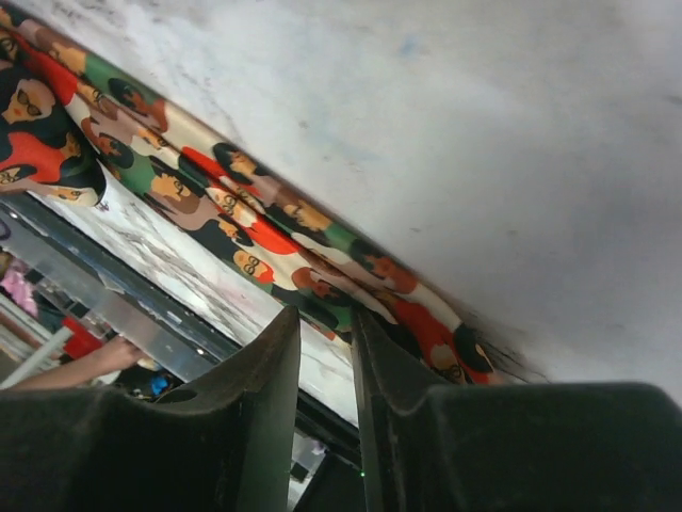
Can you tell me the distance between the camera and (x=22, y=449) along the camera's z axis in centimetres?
3.1

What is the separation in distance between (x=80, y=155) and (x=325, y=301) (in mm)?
105

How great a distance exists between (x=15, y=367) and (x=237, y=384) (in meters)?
2.297

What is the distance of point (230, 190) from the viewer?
13.0 centimetres

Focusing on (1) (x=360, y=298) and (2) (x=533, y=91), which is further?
(1) (x=360, y=298)

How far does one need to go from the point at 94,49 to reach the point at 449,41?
0.363 ft

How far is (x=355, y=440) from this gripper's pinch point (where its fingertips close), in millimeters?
228

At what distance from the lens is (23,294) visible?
1889 millimetres

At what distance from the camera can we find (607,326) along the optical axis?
0.093 m

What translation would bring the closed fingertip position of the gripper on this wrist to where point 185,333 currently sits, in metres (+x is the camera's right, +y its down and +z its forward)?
(-0.145, 0.052, 0.249)

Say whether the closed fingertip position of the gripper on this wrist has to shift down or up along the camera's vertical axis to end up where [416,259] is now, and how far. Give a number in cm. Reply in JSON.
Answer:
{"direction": "up", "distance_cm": 1.9}

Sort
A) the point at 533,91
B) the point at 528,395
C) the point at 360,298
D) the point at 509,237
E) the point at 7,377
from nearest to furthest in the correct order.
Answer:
the point at 528,395 → the point at 533,91 → the point at 509,237 → the point at 360,298 → the point at 7,377

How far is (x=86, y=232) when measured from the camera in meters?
0.317

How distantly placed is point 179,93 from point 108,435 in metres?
0.104

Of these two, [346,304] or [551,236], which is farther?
[346,304]

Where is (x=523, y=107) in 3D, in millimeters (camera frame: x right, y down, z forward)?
(29, -24, 67)

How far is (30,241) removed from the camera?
0.539 m

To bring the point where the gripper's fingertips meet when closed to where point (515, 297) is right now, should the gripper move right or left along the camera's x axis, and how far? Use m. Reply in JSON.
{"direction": "right", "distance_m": 0.048}

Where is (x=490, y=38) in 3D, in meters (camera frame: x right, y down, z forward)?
(0.022, -0.033, 0.062)

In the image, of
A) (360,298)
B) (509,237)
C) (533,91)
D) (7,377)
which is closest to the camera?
(533,91)

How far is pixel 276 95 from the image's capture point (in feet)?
0.313

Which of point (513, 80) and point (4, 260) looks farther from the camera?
point (4, 260)

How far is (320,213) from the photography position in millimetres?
120

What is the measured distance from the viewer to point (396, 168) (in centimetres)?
9.2

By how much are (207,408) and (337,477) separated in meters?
0.315

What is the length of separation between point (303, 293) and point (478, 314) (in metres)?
0.061

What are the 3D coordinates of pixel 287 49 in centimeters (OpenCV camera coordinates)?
(-1.1, -4.2, 8.4)
